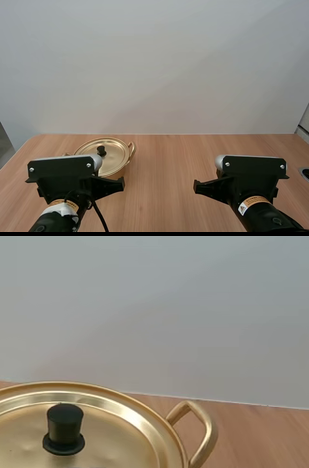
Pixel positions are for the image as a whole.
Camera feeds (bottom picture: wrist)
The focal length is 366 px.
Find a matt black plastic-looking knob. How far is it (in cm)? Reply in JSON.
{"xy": [64, 428], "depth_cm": 22.4}
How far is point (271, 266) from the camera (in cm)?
37.3
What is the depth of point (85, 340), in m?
0.415
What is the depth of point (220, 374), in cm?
44.0
